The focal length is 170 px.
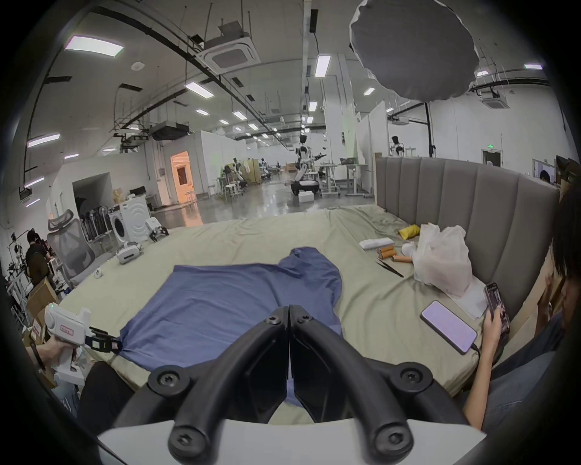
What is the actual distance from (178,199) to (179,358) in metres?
8.047

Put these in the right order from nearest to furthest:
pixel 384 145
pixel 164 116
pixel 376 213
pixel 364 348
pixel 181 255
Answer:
pixel 364 348 → pixel 181 255 → pixel 376 213 → pixel 384 145 → pixel 164 116

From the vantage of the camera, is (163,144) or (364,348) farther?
(163,144)

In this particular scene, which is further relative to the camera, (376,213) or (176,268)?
(376,213)

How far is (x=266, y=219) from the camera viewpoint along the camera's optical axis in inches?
44.63

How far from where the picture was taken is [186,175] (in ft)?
21.194

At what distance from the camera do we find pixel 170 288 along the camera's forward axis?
0.515m

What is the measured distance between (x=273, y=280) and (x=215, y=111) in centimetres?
837.2

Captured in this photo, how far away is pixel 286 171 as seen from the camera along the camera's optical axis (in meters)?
6.939

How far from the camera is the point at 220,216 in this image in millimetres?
3664

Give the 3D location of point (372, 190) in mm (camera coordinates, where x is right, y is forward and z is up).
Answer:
(1768, 3377, 914)

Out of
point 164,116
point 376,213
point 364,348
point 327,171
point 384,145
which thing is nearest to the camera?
point 364,348

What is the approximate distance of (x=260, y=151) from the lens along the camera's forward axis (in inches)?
272.32

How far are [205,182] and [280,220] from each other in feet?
22.105

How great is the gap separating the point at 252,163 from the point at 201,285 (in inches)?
280.28

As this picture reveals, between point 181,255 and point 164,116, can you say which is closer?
point 181,255

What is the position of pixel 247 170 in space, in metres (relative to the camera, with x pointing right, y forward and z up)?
(-1.846, 6.886, 2.670)

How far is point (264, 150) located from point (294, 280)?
7.493m

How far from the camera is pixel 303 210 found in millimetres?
3138

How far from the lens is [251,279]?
0.549 m

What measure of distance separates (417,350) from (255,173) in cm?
745.8

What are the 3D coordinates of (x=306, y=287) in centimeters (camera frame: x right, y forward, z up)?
(4.6, 48.7, -15.9)

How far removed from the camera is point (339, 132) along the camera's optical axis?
16.922 ft
